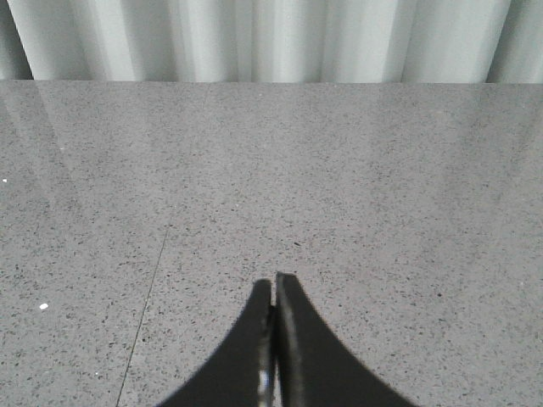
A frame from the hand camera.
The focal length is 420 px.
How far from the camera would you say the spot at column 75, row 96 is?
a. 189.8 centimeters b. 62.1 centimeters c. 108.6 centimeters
b

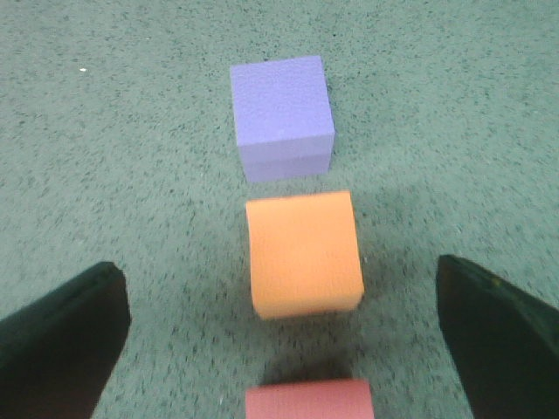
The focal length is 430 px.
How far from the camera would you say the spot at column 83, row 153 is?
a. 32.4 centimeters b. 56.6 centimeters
a

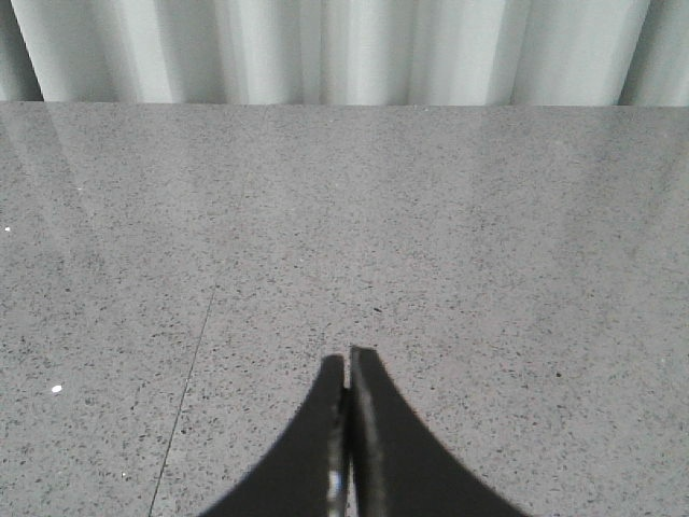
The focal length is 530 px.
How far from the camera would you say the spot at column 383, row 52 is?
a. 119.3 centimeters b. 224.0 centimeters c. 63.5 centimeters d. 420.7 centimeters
c

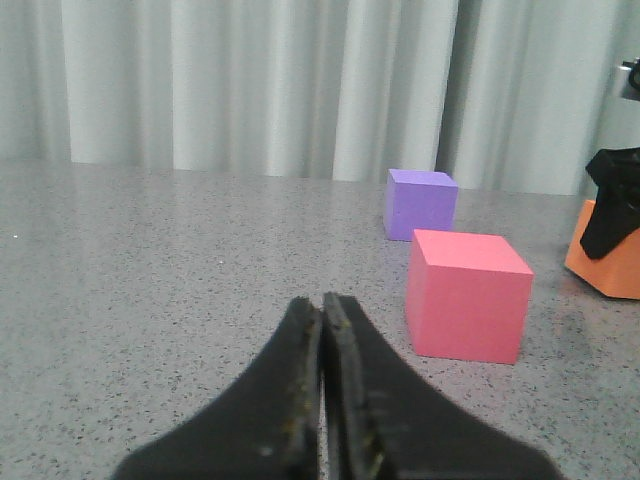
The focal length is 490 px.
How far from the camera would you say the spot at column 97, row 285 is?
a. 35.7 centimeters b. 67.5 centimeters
a

